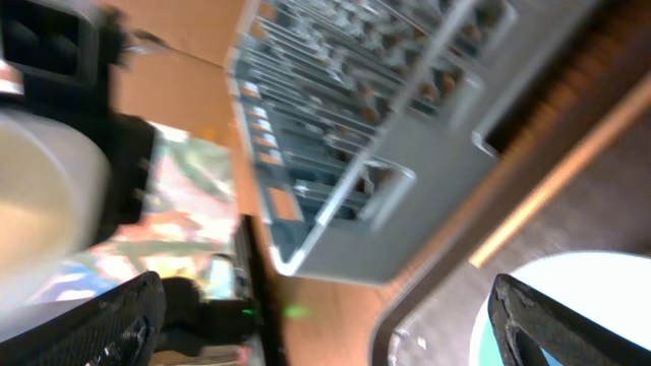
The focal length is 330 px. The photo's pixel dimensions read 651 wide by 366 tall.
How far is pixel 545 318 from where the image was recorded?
0.228ft

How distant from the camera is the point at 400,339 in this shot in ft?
0.898

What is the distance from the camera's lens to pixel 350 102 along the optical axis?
1.233 ft

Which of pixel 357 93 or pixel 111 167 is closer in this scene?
pixel 111 167

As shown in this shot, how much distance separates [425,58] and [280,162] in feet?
0.829

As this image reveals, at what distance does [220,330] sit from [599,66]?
0.471m

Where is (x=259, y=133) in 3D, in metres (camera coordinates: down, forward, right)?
(-0.064, 0.442, -0.084)

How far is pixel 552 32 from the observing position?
184 mm

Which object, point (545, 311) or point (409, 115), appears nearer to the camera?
point (545, 311)

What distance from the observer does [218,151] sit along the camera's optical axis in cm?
95.5

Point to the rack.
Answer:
[387, 113]

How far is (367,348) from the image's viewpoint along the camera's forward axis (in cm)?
29.4

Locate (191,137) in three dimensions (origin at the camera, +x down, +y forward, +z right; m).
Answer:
(-0.118, 0.883, -0.351)

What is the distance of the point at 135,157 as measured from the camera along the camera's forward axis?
0.692 feet

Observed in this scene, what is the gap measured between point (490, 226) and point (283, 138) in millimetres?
292

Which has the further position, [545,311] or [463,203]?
[463,203]

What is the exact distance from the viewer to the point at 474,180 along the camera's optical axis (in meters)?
0.241

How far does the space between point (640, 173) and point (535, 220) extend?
0.055 m
